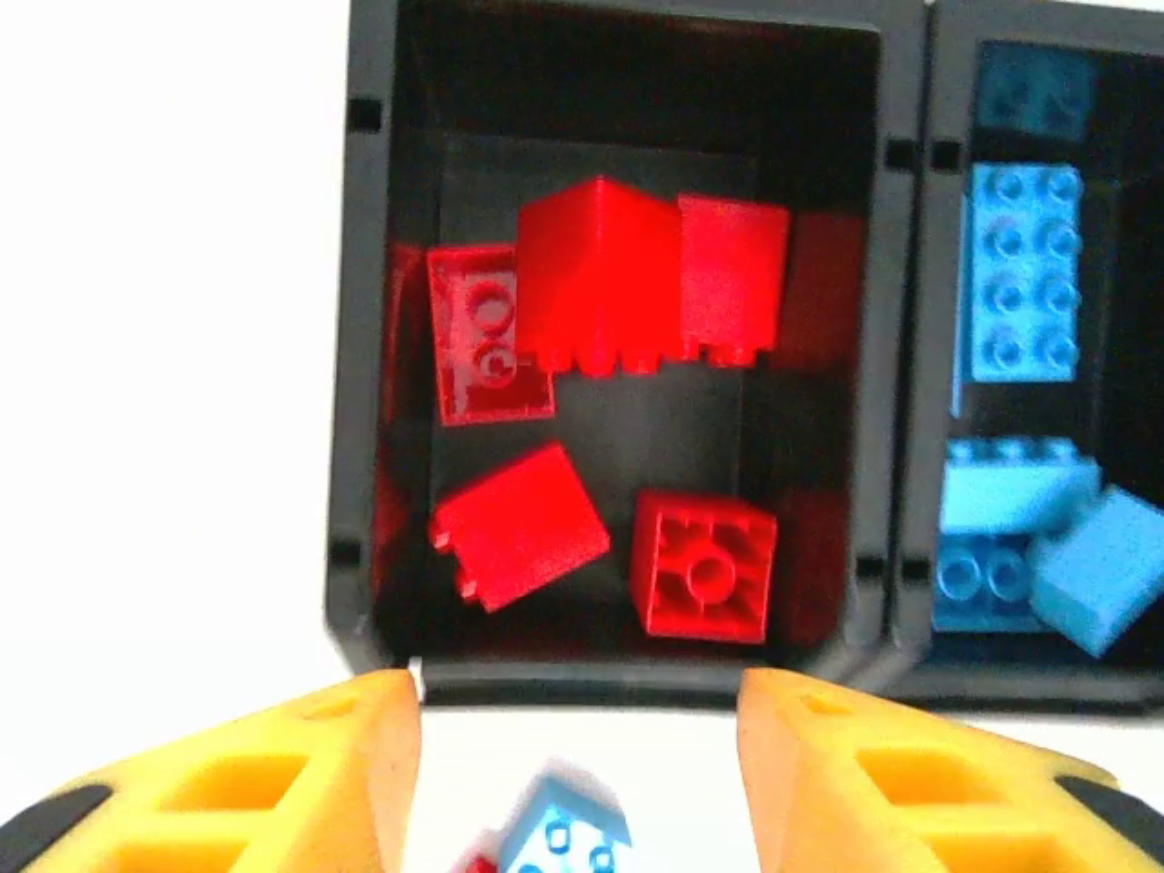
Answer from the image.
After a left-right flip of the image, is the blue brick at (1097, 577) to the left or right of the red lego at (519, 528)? Left
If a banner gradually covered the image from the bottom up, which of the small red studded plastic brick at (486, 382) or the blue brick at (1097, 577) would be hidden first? The blue brick
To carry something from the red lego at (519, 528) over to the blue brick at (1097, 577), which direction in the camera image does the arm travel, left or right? Right
